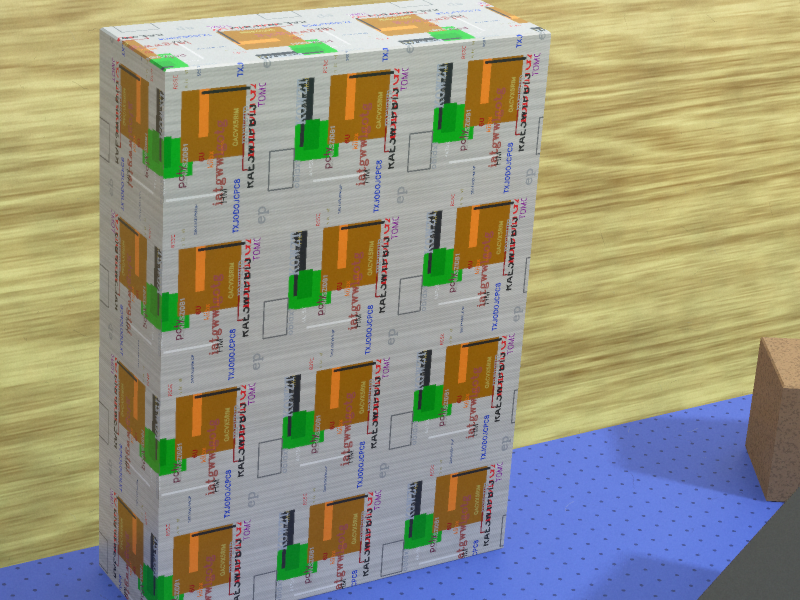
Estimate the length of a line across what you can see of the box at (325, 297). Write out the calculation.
Physical size ≈ 23.5 cm
Endpoints: (325, 8), (325, 592)
Size in the image = 592 - 8 = 584 px
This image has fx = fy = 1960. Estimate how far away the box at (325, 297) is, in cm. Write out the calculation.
Depth = focal length · physical size / size in the image = 1960 · 23.5 / 584 = 78.9 cm
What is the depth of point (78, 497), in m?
1.188
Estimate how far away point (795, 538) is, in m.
0.730
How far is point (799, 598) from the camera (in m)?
0.690
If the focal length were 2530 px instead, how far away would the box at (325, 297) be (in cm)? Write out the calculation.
Depth = focal length · physical size / size in the image = 2530 · 23.5 / 584 = 101.8 cm
